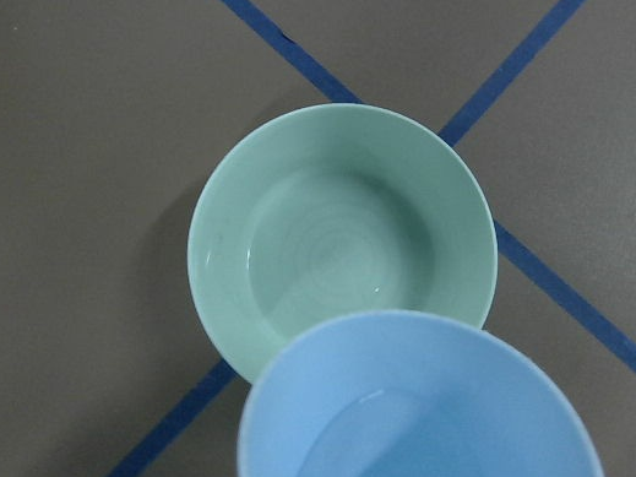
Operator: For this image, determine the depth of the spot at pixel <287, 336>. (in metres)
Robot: 0.253m
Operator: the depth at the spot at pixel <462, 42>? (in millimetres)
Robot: 278mm
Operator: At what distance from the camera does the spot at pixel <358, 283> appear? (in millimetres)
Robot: 256mm
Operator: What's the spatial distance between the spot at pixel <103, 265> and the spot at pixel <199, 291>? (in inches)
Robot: 2.8in
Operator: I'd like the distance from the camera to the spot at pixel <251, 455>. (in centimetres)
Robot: 12.9cm
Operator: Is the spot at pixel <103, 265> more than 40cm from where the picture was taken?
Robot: no
